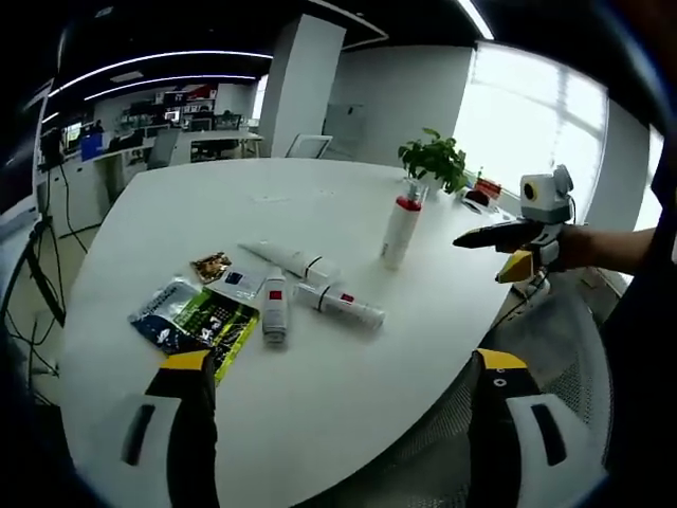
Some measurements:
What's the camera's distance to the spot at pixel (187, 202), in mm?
479

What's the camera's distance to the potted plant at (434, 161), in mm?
948

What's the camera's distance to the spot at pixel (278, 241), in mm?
415

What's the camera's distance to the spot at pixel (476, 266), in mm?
503

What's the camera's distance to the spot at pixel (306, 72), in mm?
2166

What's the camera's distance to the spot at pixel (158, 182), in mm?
574

